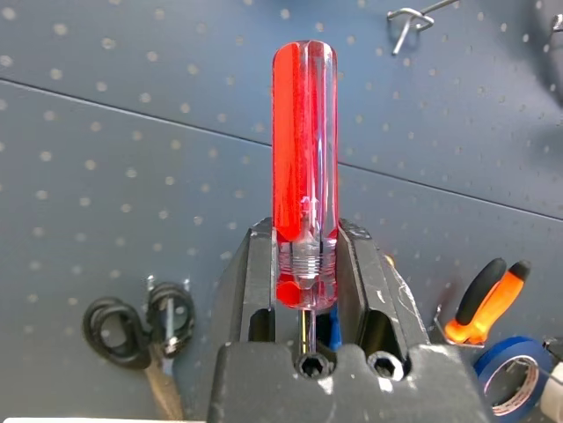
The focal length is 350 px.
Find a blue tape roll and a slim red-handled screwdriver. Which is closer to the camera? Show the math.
Blue tape roll: at (510, 380), depth ~ 39.8 cm
Slim red-handled screwdriver: at (305, 167), depth ~ 11.1 cm
Compare the depths: 11.1 < 39.8
Closer to the camera: slim red-handled screwdriver
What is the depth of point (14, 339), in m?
0.235
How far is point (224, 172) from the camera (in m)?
0.240
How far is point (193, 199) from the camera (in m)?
0.239
